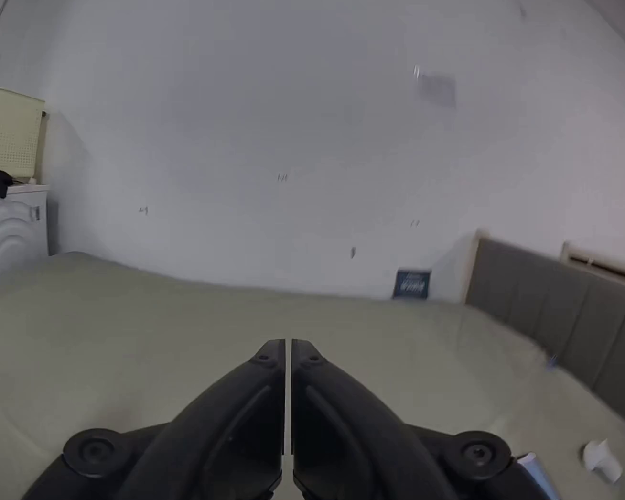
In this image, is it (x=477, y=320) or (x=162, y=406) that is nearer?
(x=162, y=406)

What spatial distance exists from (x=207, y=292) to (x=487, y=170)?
1.397 meters

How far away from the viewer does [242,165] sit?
1.081 metres

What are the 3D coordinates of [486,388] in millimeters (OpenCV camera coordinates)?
(434, 351, 536)

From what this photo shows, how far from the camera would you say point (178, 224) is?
1.116 meters

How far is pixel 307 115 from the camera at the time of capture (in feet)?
3.446

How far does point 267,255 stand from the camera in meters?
1.164

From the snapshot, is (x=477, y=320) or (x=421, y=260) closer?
(x=477, y=320)

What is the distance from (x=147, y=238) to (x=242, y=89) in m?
0.810

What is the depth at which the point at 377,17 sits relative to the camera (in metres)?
0.950

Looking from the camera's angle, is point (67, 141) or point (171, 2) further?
point (67, 141)

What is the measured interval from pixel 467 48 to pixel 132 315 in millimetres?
1853

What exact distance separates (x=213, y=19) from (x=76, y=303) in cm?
133.9

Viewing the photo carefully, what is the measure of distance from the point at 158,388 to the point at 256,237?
78.0 cm

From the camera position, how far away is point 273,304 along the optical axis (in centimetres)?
96.7

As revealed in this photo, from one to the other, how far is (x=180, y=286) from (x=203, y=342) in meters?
0.418

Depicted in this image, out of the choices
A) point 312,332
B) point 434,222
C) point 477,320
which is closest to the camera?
point 312,332

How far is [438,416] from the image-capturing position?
47.0 cm

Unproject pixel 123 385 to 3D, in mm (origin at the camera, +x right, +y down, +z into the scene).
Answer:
(-370, 284, 418)

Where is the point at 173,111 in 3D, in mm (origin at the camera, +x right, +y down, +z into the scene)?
(-624, -617, 1006)

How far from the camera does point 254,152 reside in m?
1.072

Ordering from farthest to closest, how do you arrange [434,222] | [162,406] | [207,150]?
[434,222] → [207,150] → [162,406]

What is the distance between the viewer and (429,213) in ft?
3.838
